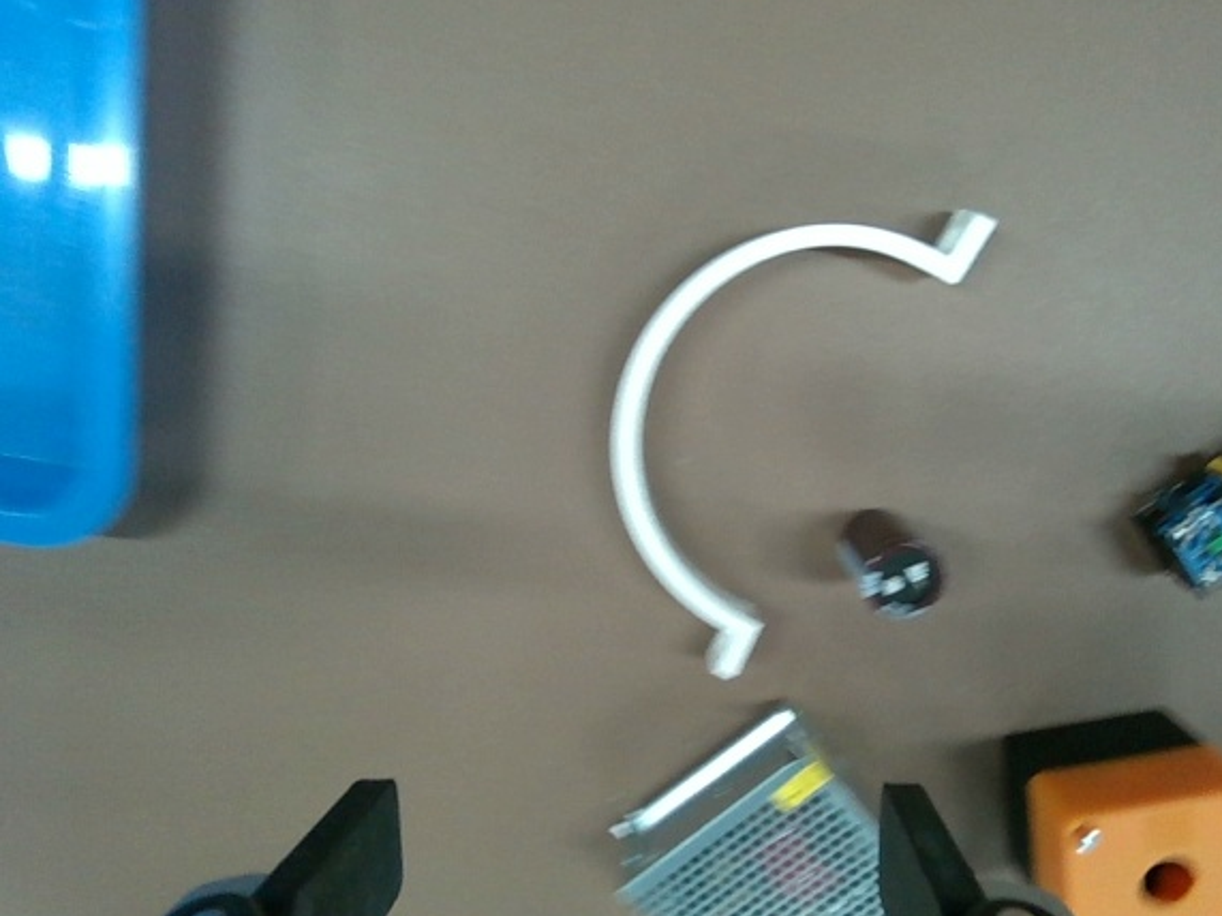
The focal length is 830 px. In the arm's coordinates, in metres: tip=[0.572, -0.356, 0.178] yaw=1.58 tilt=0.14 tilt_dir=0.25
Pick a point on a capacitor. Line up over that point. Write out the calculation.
Capacitor: pixel (895, 570)
Where the gripper would land: (651, 569)
Error right in the picture ≈ 0.087 m
Error up in the picture ≈ 0.011 m
Picture right, in the arm's axes = (cos(yaw), sin(yaw)) = (cos(1.58), sin(1.58)) = (-0.009, 1.000)
Picture up, in the arm's axes = (-sin(yaw), cos(yaw)) = (-1.000, -0.009)
Move = error right × picture right + error up × picture up = 0.087 × (-0.009, 1.000) + 0.011 × (-1.000, -0.009) = (-0.012, 0.087) m
Target = tip + move = (0.572, -0.356) + (-0.012, 0.087) = (0.560, -0.269) m
Length of the move = √((-0.012)² + 0.087²) = 0.088 m
Already lined up (within 0.02 m)? 0.088 ≥ 0.02, so no
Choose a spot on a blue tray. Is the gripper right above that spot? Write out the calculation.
Blue tray: pixel (69, 46)
Where the gripper would land: (651, 569)
Error right in the picture ≈ -0.194 m
Error up in the picture ≈ 0.196 m
Picture right, in the arm's axes = (cos(yaw), sin(yaw)) = (cos(1.58), sin(1.58)) = (-0.009, 1.000)
Picture up, in the arm's axes = (-sin(yaw), cos(yaw)) = (-1.000, -0.009)
Move = error right × picture right + error up × picture up = -0.194 × (-0.009, 1.000) + 0.196 × (-1.000, -0.009) = (-0.194, -0.196) m
Target = tip + move = (0.572, -0.356) + (-0.194, -0.196) = (0.378, -0.552) m
Length of the move = √((-0.194)² + (-0.196)²) = 0.276 m
Lined up (within 0.02 m)? 0.276 ≥ 0.02, so no
